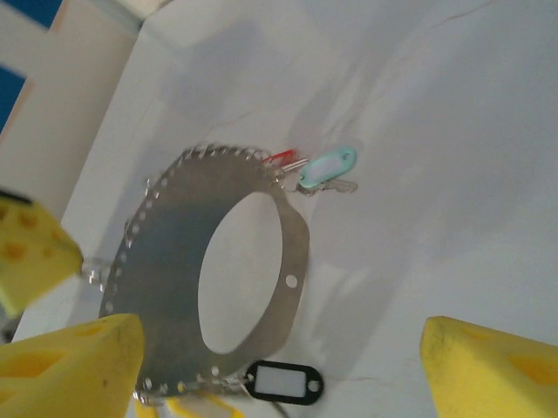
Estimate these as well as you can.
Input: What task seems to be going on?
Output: A gripper seems to be handling keys and tags attached around a metal holder.
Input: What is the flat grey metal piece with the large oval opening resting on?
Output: A white surface
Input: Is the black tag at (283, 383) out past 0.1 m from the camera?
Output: Yep
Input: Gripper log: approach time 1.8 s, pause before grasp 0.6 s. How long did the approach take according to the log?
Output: 1.8 s
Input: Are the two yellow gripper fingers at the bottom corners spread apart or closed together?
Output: They are spread apart.
